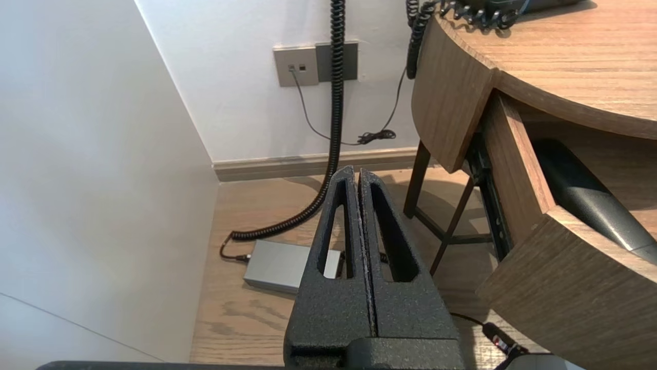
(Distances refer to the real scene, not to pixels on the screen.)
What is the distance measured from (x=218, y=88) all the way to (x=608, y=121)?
66.3 cm

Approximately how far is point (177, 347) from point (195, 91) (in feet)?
1.704

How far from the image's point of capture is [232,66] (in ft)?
2.209

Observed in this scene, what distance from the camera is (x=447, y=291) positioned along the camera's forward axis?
74.3 centimetres

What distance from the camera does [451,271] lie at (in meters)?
0.769

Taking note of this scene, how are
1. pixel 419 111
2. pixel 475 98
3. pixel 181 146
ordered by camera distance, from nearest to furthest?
1. pixel 475 98
2. pixel 419 111
3. pixel 181 146

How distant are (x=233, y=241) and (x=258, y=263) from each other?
0.431 ft

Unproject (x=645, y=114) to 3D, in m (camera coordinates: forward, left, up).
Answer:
(0.260, -0.250, 0.059)

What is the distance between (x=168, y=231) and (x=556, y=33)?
656mm

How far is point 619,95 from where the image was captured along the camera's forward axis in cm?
27.5

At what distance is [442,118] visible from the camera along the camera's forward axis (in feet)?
1.270

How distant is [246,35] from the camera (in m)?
0.623

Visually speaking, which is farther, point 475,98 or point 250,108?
point 250,108

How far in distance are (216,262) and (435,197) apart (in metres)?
0.586

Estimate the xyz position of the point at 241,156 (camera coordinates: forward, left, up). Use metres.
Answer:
(0.884, 0.237, 0.085)

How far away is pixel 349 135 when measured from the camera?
0.847 metres

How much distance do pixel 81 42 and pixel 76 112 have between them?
0.096 meters

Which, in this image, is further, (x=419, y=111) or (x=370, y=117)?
(x=370, y=117)

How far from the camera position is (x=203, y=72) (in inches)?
26.68

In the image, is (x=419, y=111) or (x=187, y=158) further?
(x=187, y=158)

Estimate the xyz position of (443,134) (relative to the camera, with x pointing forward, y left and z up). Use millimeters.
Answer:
(398, -136, 64)

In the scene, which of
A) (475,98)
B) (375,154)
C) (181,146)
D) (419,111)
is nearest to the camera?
(475,98)

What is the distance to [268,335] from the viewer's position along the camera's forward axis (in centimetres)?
68.5
